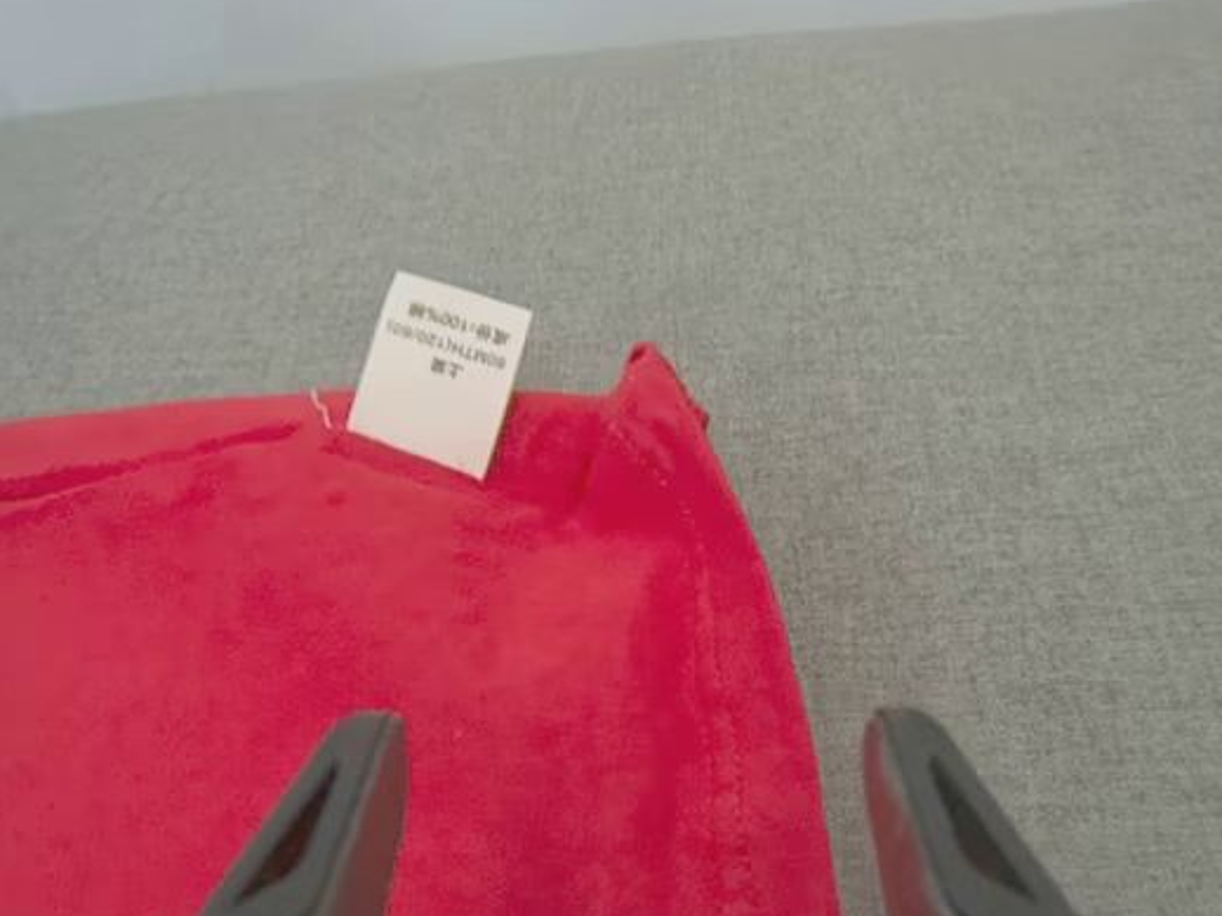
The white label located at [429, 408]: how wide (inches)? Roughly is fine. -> 1
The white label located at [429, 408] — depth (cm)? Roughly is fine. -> 20
